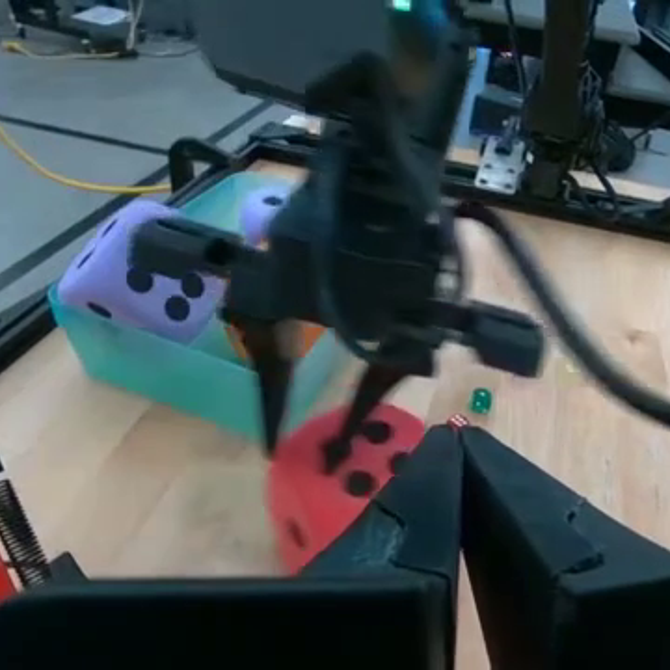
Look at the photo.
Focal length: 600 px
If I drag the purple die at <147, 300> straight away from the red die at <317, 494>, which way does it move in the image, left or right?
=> Left.
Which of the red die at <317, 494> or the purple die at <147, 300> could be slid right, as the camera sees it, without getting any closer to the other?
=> The red die.
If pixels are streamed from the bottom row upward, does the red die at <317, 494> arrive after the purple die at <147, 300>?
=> No.
